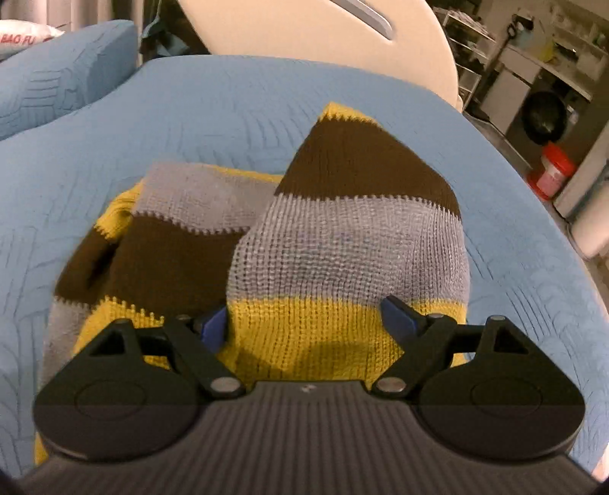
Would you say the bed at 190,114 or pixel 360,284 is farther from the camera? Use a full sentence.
Of the bed at 190,114 and pixel 360,284, the one sitting further away is the bed at 190,114.
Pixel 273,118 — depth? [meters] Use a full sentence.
The z-distance from the camera to pixel 273,118 is 0.291 metres.
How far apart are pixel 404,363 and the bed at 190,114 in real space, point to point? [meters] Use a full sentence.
The bed at 190,114 lies at a distance from pixel 404,363 of about 0.309 metres.
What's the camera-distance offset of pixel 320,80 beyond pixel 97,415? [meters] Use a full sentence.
Behind pixel 97,415, at a greater camera distance, sits pixel 320,80, by 0.401 metres.
